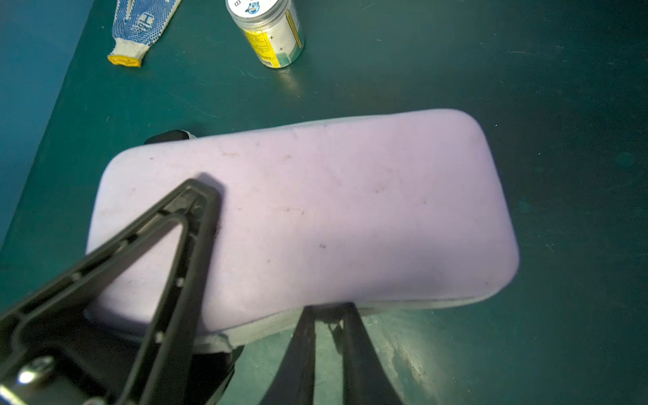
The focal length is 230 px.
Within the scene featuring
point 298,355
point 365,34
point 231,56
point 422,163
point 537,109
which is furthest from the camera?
point 231,56

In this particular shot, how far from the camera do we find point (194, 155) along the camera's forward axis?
10.1cm

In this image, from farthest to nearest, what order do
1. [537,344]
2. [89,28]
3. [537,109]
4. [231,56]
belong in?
[89,28] → [231,56] → [537,109] → [537,344]

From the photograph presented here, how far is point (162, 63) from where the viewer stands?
413 mm

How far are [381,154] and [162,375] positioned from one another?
0.344 feet

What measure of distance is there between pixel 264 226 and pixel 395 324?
9.73 inches

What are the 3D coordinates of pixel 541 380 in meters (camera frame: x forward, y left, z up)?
(0.236, -0.225, -0.183)

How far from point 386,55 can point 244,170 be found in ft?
1.053

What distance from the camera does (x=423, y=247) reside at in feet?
0.285

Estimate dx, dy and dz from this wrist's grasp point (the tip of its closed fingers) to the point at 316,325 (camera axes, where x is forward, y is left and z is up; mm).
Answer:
(190, 10, -105)

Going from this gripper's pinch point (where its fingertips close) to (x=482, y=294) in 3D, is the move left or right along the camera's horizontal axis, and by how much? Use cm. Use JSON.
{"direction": "right", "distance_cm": 5.8}

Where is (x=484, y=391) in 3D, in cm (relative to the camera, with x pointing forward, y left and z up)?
(24.2, -17.1, -19.9)

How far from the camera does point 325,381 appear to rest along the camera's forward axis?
27.2cm

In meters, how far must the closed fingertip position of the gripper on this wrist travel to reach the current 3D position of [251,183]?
0.063

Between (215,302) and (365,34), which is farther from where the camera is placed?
(365,34)

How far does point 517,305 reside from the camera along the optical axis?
0.823 feet

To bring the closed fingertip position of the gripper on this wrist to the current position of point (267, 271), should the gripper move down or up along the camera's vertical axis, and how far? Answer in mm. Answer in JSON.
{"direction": "up", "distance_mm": 23}

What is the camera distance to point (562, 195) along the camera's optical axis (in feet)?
0.861

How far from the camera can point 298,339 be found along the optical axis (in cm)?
7.5

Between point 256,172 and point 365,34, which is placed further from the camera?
point 365,34

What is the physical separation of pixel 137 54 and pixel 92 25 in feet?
0.549

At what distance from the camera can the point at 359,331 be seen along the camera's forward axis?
0.254 feet

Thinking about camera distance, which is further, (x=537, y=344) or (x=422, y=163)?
(x=537, y=344)

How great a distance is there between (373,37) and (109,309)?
397 mm

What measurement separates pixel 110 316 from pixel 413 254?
113 millimetres

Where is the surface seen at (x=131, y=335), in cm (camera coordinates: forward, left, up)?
(8.2, 7.0, -4.9)

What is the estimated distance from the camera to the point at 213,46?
0.397m
